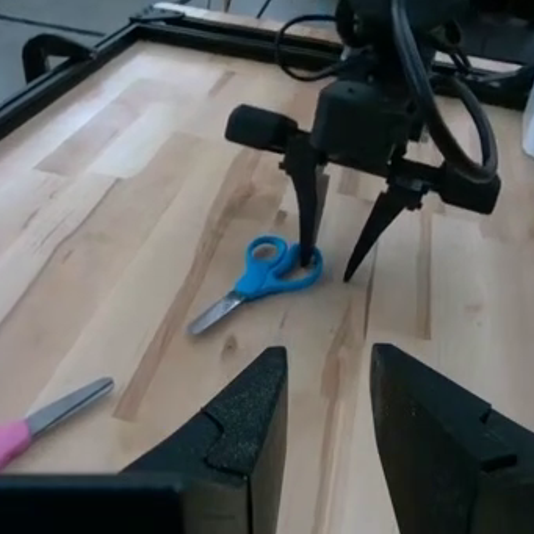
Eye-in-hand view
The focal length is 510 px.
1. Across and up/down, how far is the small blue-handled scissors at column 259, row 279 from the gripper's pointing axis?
left by 28 millimetres, down by 69 millimetres
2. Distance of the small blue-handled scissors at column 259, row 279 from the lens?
361 millimetres
